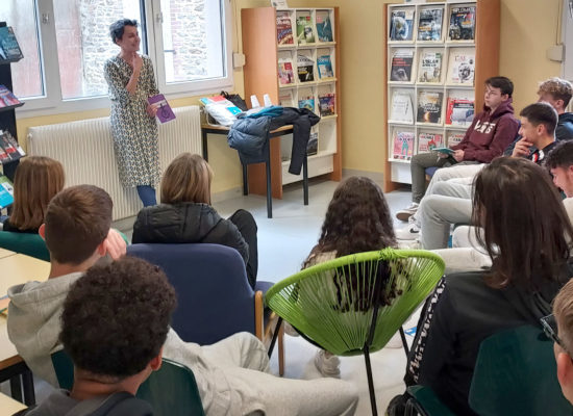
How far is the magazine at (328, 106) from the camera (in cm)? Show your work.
Edges: (326, 93), (326, 116)
Physical size ≈ 21.2 cm
Size in the image = 116 - 93 = 23 px
Focal length ≈ 700 px
Distance from the camera = focal length × physical size / size in the image = 700 × 21.2 / 23 = 645.2 cm
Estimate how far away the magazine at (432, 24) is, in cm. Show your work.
Edges: (430, 8), (430, 41)
Physical size ≈ 27.1 cm
Size in the image = 41 - 8 = 33 px
Distance from the camera = focal length × physical size / size in the image = 700 × 27.1 / 33 = 574.8 cm
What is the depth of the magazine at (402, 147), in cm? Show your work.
Edges: (403, 131), (403, 160)
Physical size ≈ 25.2 cm
Size in the image = 160 - 131 = 29 px
Distance from the camera = focal length × physical size / size in the image = 700 × 25.2 / 29 = 608.3 cm
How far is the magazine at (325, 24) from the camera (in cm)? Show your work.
Edges: (324, 10), (325, 42)
Physical size ≈ 28.6 cm
Size in the image = √((325 - 324)² + (42 - 10)²) = 32 px
Distance from the camera = focal length × physical size / size in the image = 700 × 28.6 / 32 = 625.6 cm
